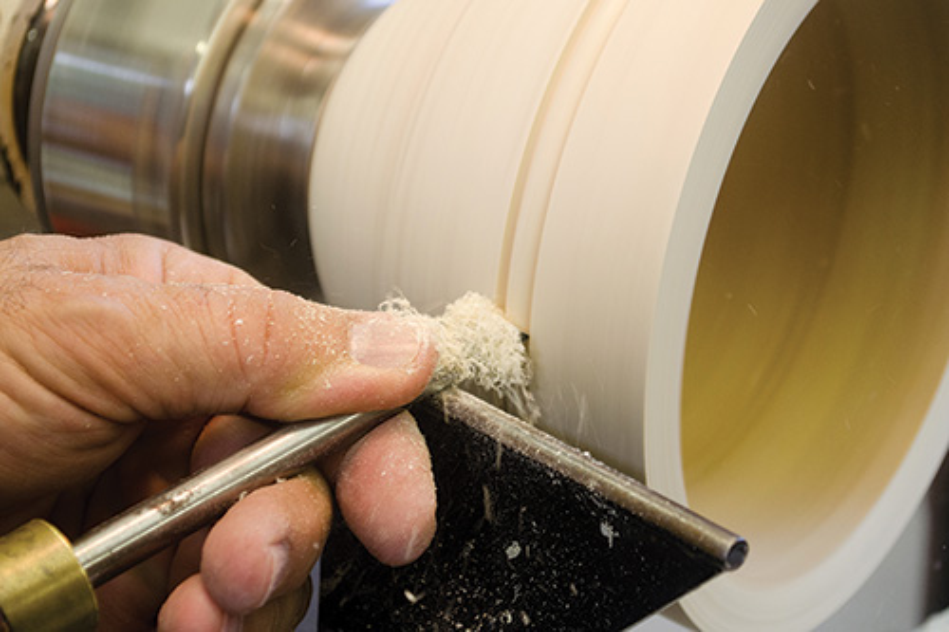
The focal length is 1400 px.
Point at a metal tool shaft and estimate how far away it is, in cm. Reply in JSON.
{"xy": [211, 494], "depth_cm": 27.9}
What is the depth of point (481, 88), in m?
0.336
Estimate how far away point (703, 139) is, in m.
0.287
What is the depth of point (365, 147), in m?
0.369
